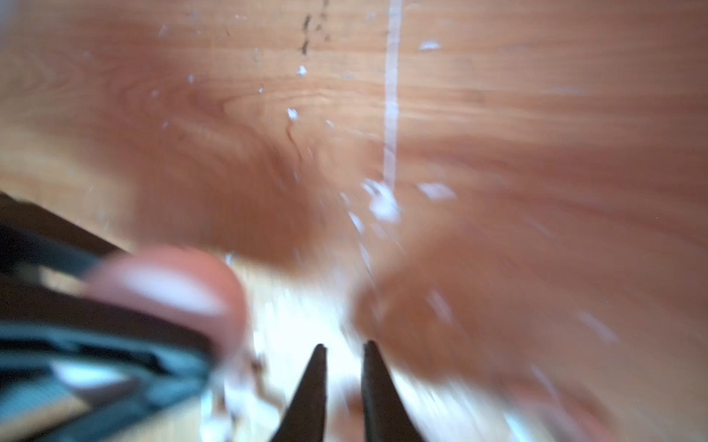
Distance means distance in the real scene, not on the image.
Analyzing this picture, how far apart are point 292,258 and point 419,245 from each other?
2.33 inches

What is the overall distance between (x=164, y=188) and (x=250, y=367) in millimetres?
104

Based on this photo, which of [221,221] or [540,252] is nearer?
[540,252]

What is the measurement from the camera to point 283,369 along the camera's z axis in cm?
12.3

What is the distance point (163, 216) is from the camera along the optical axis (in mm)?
143

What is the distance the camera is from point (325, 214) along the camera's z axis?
114 mm

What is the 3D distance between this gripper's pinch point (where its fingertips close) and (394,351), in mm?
24

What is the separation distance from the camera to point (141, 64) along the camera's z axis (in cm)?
14.3

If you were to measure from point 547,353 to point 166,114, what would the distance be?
0.681 ft

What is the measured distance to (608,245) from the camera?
8.5cm

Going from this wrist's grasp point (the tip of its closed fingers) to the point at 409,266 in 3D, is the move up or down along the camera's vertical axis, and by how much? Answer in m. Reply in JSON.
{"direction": "up", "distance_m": 0.031}

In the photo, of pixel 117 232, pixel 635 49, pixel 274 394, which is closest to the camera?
pixel 635 49

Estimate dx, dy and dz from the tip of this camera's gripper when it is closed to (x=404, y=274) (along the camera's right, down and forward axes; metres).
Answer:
(0.024, -0.027, 0.010)

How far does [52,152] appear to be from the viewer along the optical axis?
17.1cm

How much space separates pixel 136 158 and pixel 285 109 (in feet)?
0.334

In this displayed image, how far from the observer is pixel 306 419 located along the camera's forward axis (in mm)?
62

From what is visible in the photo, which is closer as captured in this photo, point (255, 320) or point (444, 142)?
point (444, 142)

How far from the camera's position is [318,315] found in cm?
11.6

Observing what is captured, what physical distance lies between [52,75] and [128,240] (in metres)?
0.123

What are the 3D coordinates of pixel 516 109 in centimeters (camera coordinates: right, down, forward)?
(6.3, -3.6, 9.1)

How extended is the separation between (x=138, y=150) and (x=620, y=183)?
226mm

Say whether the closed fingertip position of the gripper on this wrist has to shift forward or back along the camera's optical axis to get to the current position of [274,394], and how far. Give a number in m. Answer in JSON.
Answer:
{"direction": "forward", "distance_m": 0.030}

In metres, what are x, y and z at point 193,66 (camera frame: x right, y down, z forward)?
(-0.082, -0.074, 0.133)

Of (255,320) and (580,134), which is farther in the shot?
(255,320)

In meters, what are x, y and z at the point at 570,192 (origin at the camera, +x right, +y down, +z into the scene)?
(0.079, -0.007, 0.087)

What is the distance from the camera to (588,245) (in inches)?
3.40

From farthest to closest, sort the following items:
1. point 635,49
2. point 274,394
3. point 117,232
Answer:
point 117,232 → point 274,394 → point 635,49
